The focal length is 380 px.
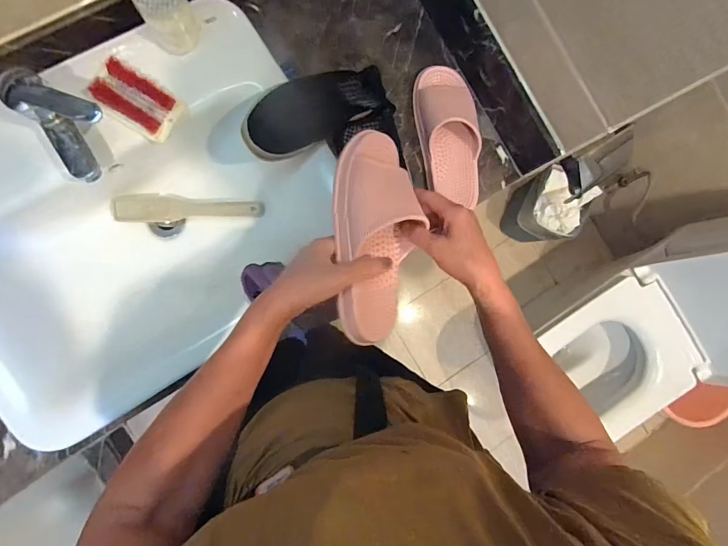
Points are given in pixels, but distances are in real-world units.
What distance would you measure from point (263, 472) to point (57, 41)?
0.575 metres

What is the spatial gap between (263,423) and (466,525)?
0.261 metres

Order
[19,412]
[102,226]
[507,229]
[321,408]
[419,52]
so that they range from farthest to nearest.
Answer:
[507,229], [419,52], [102,226], [19,412], [321,408]

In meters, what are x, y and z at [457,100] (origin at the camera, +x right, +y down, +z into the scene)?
(0.148, -0.273, 0.609)

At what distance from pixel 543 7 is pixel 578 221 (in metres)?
0.692

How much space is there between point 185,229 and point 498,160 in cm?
52.6

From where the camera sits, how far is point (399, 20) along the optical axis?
2.042 feet

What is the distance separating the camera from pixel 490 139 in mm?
647

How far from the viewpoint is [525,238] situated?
1.218 m

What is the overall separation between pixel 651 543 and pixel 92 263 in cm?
66.7

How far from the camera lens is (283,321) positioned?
374 mm

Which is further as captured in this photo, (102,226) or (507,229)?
(507,229)

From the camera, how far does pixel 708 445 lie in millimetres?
1013

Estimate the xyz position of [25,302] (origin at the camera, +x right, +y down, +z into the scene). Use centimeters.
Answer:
(-44.0, 3.8, 50.0)

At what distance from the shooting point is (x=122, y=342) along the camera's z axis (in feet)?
1.630

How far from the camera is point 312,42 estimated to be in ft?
1.921

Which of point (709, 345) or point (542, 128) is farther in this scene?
point (709, 345)

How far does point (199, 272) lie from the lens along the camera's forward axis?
1.873 ft

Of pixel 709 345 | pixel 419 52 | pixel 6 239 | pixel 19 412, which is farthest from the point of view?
pixel 709 345

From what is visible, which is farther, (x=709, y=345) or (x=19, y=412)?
(x=709, y=345)

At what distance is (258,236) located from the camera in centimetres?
58.7

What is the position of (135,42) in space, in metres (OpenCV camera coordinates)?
(-0.290, -0.292, 0.487)

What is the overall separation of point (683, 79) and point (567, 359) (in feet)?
2.744
